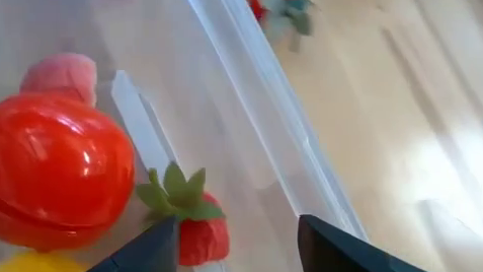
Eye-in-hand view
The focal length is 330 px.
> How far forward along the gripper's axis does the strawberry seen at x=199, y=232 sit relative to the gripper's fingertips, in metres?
0.028 metres
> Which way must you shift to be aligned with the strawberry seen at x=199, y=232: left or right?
left
